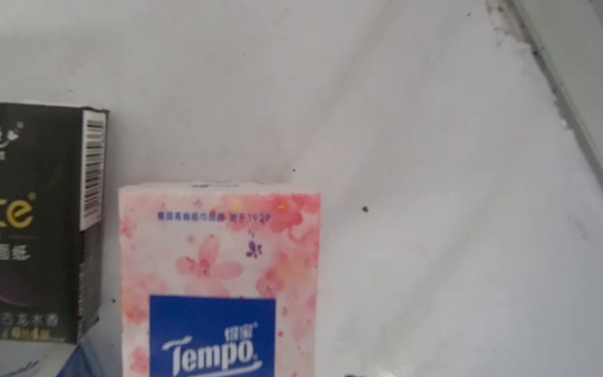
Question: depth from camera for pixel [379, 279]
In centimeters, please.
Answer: About 13.8 cm.

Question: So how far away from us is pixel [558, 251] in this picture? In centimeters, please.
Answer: 14.7 cm, roughly.

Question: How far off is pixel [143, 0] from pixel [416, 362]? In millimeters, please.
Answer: approx 136 mm

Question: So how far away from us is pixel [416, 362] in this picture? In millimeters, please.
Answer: I'd say 143 mm.

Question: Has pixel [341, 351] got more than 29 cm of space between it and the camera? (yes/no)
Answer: no

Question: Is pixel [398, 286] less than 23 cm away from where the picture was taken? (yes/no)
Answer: yes

